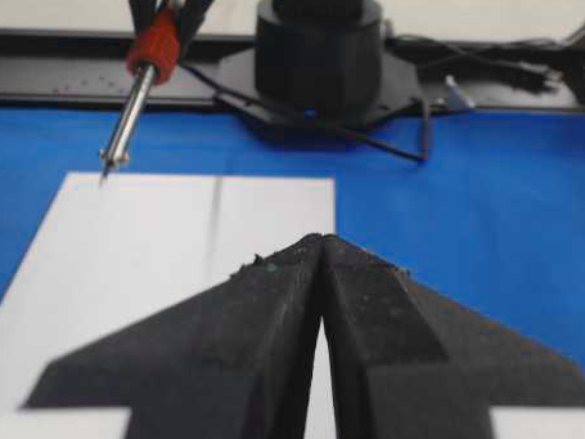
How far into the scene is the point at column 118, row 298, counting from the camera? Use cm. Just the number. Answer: 52.8
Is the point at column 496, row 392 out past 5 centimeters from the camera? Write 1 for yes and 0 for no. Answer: 1
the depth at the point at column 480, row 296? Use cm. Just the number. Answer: 53.7
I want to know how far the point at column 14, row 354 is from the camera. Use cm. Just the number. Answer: 48.3
